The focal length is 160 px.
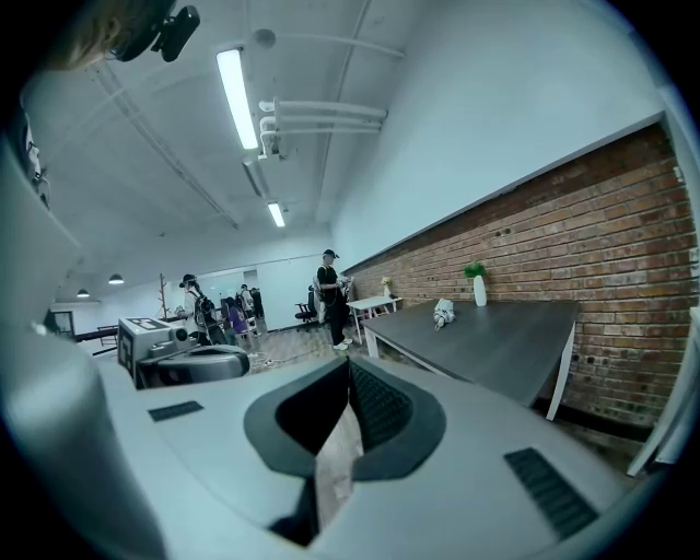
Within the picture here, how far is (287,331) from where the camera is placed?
445.8 cm

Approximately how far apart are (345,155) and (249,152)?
152.6 cm

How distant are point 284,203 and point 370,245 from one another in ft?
8.250

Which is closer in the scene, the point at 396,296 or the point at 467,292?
the point at 467,292

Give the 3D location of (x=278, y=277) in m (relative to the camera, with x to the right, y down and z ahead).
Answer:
(-2.099, 0.061, 4.635)

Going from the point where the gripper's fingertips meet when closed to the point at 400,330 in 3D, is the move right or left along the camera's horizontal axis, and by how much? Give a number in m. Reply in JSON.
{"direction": "right", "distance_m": 0.314}

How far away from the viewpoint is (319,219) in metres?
4.943

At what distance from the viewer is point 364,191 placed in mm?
2384

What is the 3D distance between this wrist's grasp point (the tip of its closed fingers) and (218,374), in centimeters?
13.4

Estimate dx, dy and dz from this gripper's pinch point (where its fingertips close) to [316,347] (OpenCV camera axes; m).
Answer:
(-0.619, 1.322, 2.853)

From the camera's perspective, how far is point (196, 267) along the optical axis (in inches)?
162.16

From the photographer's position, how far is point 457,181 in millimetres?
932

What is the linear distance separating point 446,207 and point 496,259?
52.0cm

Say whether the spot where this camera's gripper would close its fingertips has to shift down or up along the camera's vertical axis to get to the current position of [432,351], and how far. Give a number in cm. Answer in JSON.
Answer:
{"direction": "down", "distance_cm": 25.7}

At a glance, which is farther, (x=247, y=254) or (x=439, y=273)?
(x=247, y=254)

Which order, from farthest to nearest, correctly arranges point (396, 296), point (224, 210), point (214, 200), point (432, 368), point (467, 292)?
point (224, 210)
point (214, 200)
point (396, 296)
point (467, 292)
point (432, 368)

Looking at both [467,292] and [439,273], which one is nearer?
[467,292]

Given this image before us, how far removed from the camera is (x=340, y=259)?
4520 millimetres

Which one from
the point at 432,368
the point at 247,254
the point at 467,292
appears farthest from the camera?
the point at 247,254

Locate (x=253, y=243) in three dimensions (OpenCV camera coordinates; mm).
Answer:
(-2944, -975, 4578)

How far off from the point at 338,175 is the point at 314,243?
2.360 meters

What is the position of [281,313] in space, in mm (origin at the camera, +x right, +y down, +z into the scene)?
(-1983, 1117, 4549)

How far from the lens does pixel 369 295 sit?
11.008 ft

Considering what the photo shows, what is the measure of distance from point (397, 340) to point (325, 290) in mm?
1904

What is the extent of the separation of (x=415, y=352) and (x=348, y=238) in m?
3.175

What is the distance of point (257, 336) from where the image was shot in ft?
13.726

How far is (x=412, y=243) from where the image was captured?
1.776 meters
